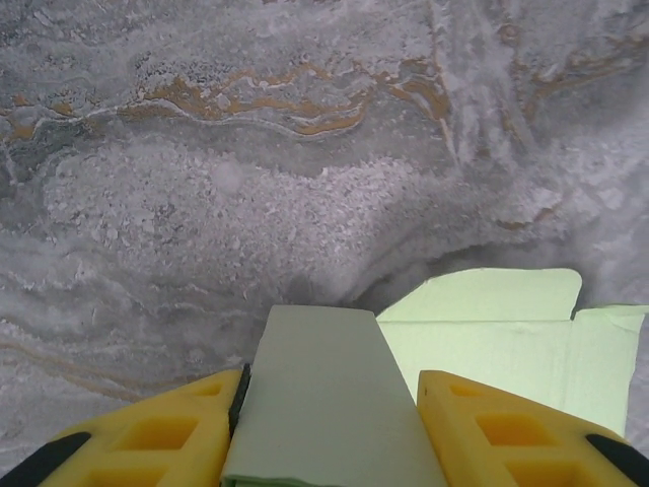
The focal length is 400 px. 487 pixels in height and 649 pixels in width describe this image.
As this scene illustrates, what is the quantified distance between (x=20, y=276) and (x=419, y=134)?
0.166 meters

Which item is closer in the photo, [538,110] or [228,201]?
[228,201]

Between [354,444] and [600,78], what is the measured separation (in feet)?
0.715

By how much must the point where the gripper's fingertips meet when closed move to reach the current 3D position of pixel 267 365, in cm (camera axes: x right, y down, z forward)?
(-1.7, -0.4, 0.7)

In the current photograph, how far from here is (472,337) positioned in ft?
0.597

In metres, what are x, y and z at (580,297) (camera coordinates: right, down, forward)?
(0.135, 0.029, 0.212)

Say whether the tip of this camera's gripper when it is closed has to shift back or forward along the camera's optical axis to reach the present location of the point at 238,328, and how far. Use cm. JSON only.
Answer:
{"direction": "forward", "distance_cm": 7.3}

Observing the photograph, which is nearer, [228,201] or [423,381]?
[423,381]

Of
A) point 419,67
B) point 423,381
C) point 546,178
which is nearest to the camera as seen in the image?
point 423,381

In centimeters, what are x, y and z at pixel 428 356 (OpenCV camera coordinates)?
(4.4, 5.0, 17.8)

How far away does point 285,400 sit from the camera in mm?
85

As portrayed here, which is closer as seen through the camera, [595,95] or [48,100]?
[48,100]

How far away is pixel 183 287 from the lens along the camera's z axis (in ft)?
0.517

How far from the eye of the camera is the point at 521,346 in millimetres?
191

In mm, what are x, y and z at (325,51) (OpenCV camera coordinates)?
(-2, -78, 161)

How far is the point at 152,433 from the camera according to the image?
7.0 centimetres

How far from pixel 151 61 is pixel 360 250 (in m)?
0.110

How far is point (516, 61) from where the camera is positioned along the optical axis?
18.4cm

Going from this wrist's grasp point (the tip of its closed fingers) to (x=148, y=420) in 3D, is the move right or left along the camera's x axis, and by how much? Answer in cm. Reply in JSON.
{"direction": "left", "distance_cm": 3.3}

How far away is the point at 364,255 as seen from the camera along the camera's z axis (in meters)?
0.176

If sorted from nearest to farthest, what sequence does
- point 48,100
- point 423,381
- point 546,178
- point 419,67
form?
1. point 423,381
2. point 48,100
3. point 419,67
4. point 546,178

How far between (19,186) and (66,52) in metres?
0.050

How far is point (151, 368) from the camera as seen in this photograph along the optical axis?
0.519 feet

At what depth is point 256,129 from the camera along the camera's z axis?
157mm

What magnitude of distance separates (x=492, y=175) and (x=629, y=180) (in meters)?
0.086

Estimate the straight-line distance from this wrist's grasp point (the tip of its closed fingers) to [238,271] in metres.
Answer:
0.083

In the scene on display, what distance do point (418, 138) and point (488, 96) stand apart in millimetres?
41
